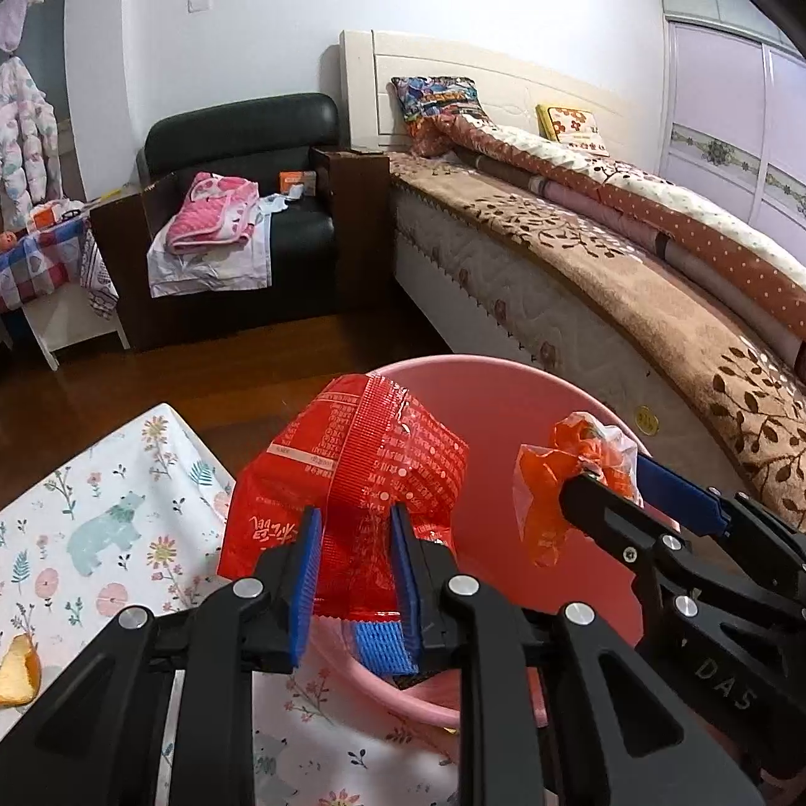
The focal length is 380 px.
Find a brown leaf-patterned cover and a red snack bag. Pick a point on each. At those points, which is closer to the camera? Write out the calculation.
Brown leaf-patterned cover: at (664, 328), depth ≈ 34.7 cm
Red snack bag: at (365, 446), depth ≈ 12.5 cm
Depths: 12.5 < 34.7
Closer to the camera: red snack bag
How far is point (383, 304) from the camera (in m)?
1.265
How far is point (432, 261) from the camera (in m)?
0.933
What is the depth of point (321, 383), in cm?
103.8
